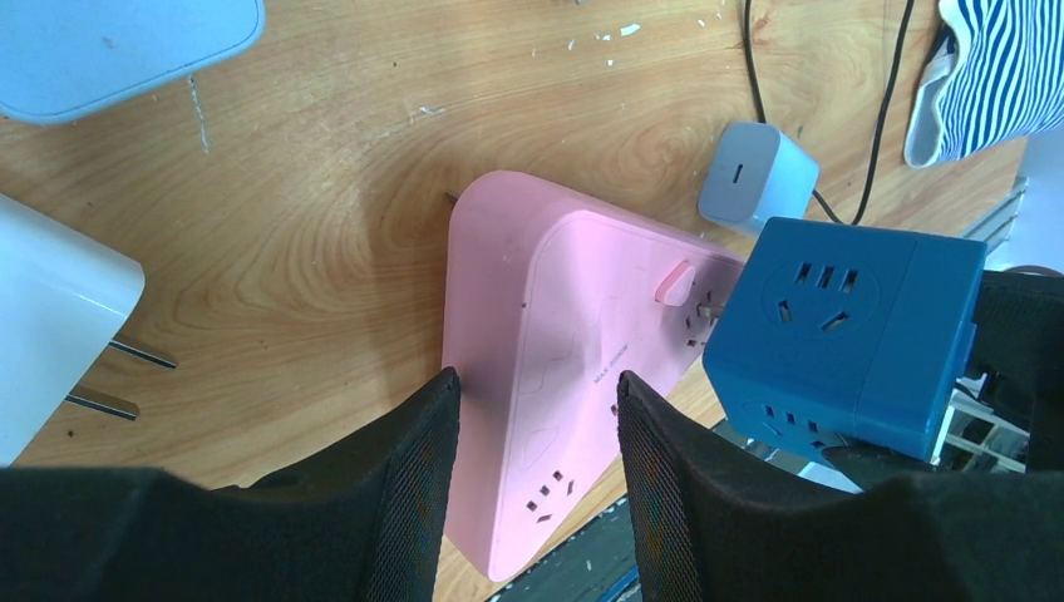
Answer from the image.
Query: Does the pale adapter fit in 71 mm of space side to side?
1: Yes
2: No
Result: 1: Yes
Query: depth from camera for the pale adapter
1: 312 mm
2: 215 mm
3: 454 mm
Result: 2: 215 mm
Query: Camera-to-white charger range?
1: 89 mm
2: 128 mm
Result: 1: 89 mm
